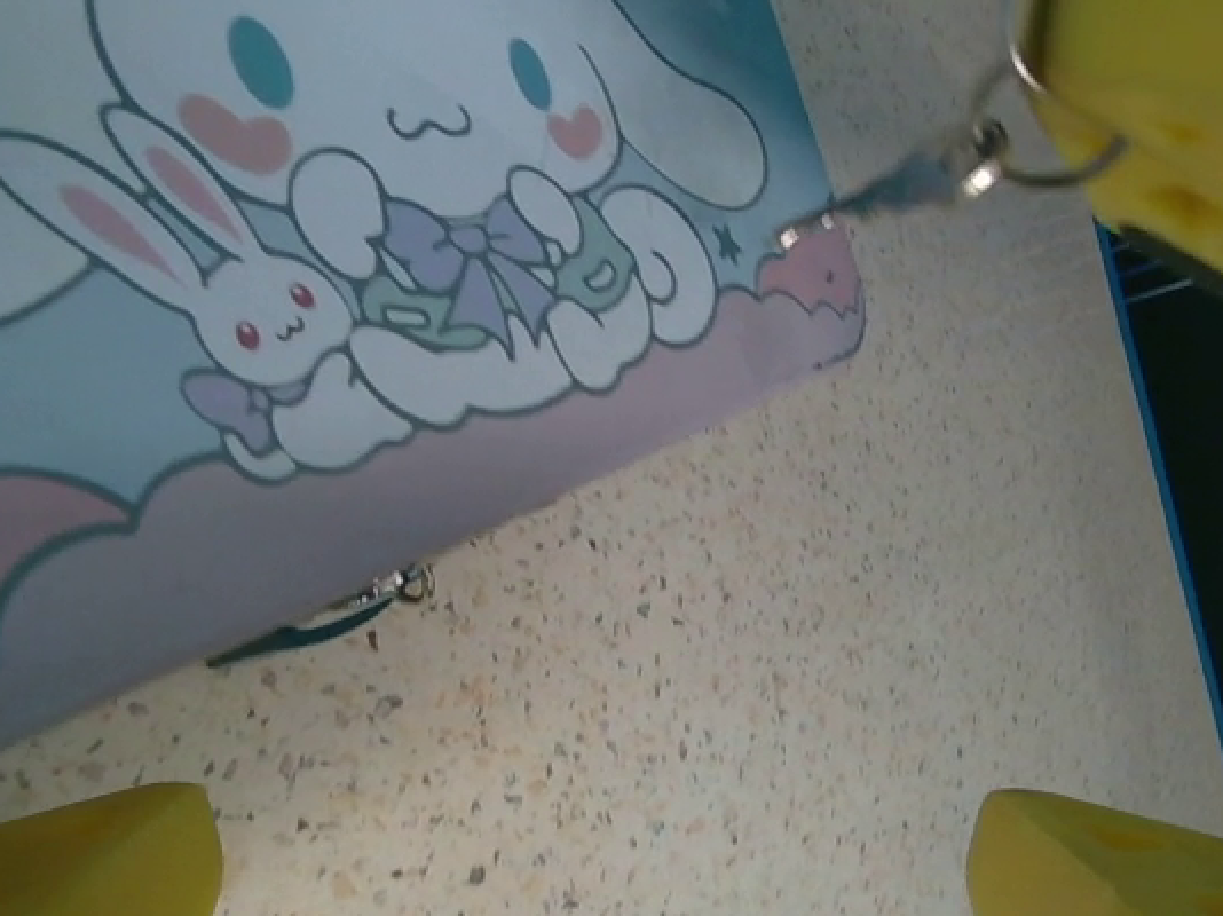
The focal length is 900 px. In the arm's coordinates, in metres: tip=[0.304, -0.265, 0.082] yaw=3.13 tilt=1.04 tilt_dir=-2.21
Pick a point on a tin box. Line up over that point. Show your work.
Tin box: at (308, 234)
Going straight down, the gripper lands at: (281, 813)
Error right in the image ≈ -0.040 m (as if seen from straight overhead; perspective puts the point's pixel right of the landing spot)
Error up in the image ≈ 0.052 m
Image right, in the arm's axes = (cos(yaw), sin(yaw)) = (cos(3.13), sin(3.13)) = (-1.000, 0.012)
Image up, in the arm's axes = (-sin(yaw), cos(yaw)) = (-0.012, -1.000)
Move = error right × image right + error up × image up = -0.040 × (-1.000, 0.012) + 0.052 × (-0.012, -1.000) = (0.039, -0.052) m
Target = tip + move = (0.304, -0.265) + (0.039, -0.052) = (0.343, -0.317) m
Distance to move = √(0.039² + (-0.052)²) = 0.065 m
Lined up already (within 0.02 m)? 0.065 ≥ 0.02, so no
